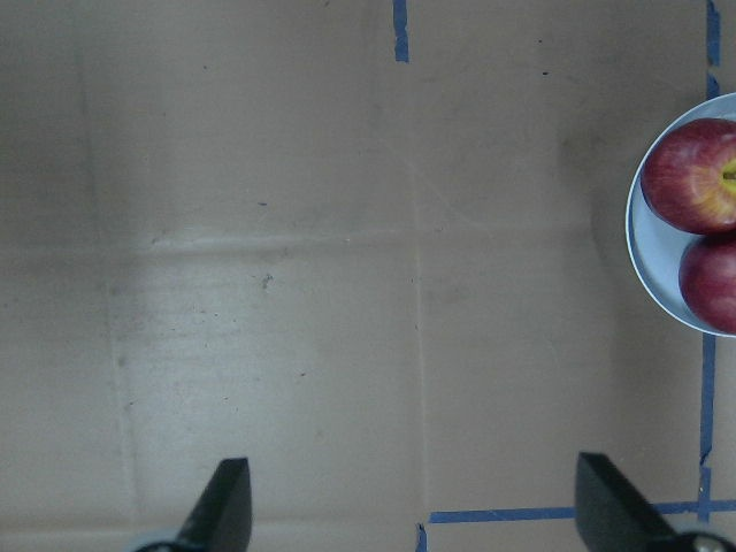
From the viewpoint of this photo, the spot at pixel (427,63) is 403 mm away.
The distance between the lens and the spot at pixel (145,262) is 422 mm.
The distance from the camera to the spot at pixel (493,151) is 409 mm.
